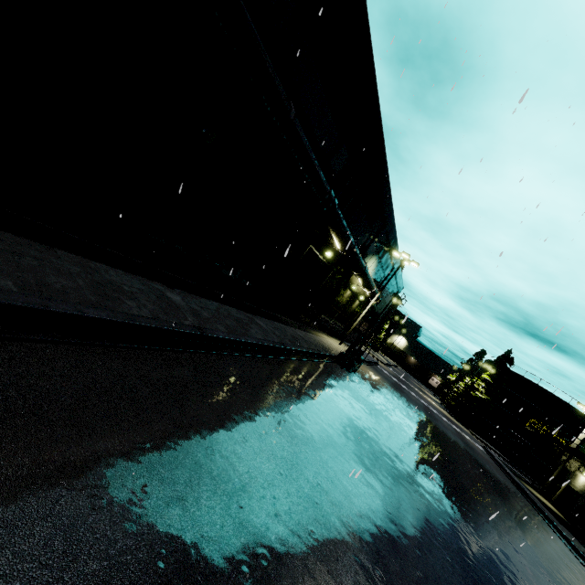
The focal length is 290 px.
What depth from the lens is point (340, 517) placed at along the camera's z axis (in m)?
4.79

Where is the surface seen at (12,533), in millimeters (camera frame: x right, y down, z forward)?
(-2007, 1726, 2096)

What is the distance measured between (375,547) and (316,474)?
1348mm

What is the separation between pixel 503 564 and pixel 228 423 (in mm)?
8572

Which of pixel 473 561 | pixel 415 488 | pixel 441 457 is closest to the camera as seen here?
pixel 473 561

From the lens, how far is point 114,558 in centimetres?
236

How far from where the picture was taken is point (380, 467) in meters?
7.89

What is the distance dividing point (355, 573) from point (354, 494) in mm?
1859

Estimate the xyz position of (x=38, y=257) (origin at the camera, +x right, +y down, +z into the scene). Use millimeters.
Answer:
(-4454, -618, 5137)

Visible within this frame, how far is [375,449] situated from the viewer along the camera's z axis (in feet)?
29.2

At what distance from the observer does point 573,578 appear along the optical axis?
36.0ft

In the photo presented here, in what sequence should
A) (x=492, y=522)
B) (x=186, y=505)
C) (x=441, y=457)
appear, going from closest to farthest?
1. (x=186, y=505)
2. (x=492, y=522)
3. (x=441, y=457)

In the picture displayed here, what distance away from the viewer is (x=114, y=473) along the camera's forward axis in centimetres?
297

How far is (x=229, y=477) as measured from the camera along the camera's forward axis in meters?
3.95

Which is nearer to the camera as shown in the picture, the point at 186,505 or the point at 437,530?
the point at 186,505

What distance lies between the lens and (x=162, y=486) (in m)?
3.18

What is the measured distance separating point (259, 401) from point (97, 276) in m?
4.31

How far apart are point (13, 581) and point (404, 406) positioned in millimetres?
23152

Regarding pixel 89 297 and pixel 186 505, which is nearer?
pixel 186 505

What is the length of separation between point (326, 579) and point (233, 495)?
58.1 inches

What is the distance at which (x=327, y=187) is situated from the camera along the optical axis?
11883mm

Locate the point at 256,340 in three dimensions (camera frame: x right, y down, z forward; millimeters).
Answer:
(-1184, 1574, 9594)

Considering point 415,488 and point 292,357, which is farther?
point 292,357
